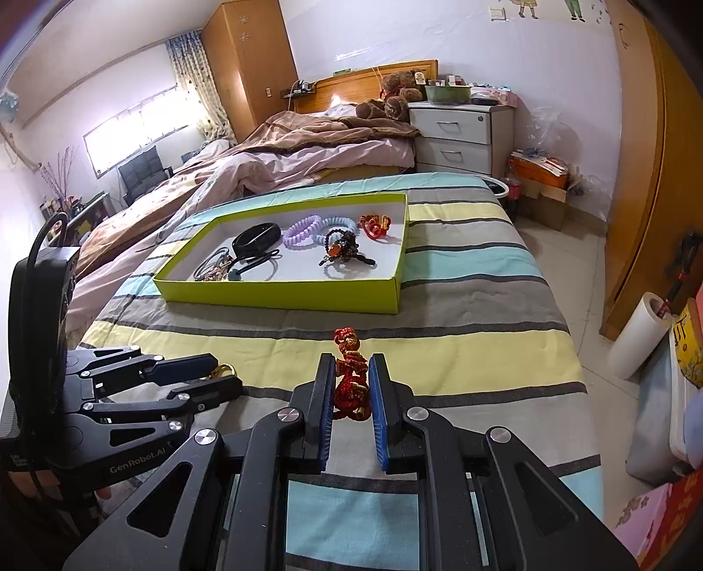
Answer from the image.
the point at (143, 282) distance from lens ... 13 inches
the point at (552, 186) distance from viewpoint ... 36 inches
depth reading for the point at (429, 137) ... 41 inches
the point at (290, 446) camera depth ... 3 inches
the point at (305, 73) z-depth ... 72 inches
